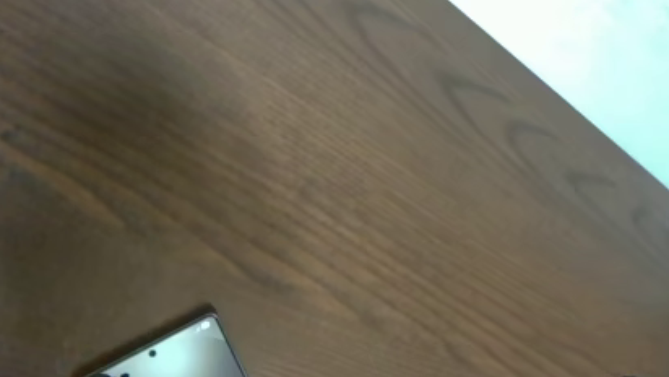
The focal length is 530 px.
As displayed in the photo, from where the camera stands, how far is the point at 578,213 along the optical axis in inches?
21.92

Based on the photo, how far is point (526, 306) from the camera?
458 mm

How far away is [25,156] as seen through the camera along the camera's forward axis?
0.905 ft

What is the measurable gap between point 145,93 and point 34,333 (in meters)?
0.146

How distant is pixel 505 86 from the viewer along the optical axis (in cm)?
55.1

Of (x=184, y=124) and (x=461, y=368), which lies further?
(x=461, y=368)

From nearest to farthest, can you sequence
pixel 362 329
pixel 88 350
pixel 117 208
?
pixel 88 350
pixel 117 208
pixel 362 329

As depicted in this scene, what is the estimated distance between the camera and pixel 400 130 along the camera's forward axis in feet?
1.437

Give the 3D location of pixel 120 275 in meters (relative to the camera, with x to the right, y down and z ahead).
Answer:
(-0.111, 0.046, 0.281)

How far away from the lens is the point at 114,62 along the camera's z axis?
0.319 meters

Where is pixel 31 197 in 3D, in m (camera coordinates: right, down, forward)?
(-0.150, 0.005, 0.271)

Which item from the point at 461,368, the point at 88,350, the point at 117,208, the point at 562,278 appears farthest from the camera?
the point at 562,278

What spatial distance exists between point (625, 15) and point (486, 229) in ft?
0.861

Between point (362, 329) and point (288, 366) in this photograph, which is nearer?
point (288, 366)

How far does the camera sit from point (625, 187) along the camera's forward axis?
639 mm

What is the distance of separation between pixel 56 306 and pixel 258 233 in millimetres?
118

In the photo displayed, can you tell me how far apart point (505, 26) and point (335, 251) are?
33.8 cm

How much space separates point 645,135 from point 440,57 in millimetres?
326

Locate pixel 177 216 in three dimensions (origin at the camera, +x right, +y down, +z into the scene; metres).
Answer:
(-0.089, 0.017, 0.309)

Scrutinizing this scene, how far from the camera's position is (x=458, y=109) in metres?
0.492

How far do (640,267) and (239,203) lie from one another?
0.506 meters

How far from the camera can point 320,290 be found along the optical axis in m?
0.346

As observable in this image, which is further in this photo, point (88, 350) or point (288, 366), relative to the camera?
point (288, 366)
